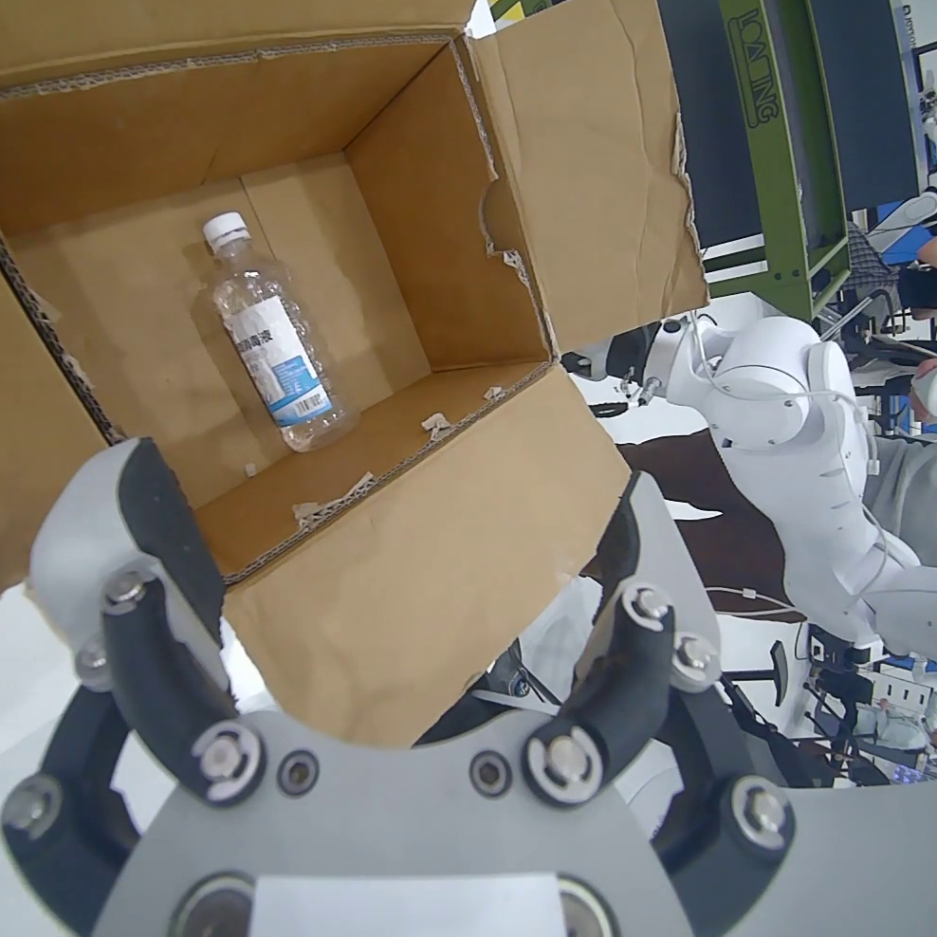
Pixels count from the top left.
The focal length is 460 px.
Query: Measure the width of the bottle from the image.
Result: 5.7 cm.
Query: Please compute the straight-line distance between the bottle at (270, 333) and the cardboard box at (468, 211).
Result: 17.6 cm.
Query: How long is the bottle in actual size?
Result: 18.4 cm.
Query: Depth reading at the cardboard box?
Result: 34.0 cm.
